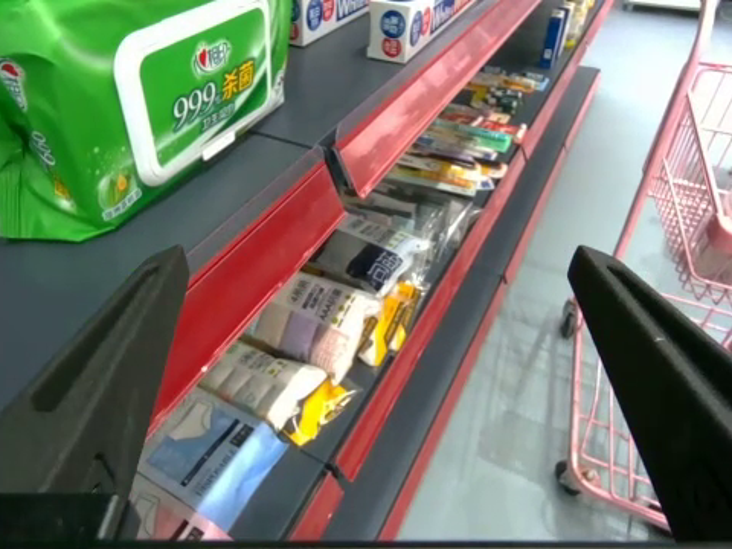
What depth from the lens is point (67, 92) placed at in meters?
0.199

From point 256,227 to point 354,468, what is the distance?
1.507 feet

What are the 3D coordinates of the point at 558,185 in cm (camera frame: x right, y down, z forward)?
(71.2, -32.8, 188.7)

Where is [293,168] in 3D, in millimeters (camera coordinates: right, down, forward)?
(-42, -61, 288)

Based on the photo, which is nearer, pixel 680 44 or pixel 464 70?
pixel 464 70

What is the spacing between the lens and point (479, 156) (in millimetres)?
1084

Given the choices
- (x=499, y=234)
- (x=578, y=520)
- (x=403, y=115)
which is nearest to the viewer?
(x=403, y=115)

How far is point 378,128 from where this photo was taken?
35.1 cm

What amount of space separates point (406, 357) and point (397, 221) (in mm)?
238

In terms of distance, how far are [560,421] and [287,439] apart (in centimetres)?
84.2

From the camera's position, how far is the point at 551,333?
4.590 feet

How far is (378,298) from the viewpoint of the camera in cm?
69.2

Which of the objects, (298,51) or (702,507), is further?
(298,51)

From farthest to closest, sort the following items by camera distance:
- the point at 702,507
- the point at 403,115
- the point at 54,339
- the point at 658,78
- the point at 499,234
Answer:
the point at 658,78 > the point at 499,234 > the point at 403,115 > the point at 54,339 > the point at 702,507

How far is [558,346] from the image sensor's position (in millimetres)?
1368

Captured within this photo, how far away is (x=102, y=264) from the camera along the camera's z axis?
0.761 feet

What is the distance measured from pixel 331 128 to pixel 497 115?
99.0 cm

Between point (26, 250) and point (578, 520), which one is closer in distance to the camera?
point (26, 250)

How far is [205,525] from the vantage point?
504 mm

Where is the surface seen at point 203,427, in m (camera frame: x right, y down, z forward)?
(-0.193, 0.183, 0.585)

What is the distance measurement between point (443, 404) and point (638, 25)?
3069 mm

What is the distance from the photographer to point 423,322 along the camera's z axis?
2.531 feet

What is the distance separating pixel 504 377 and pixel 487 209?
516 millimetres
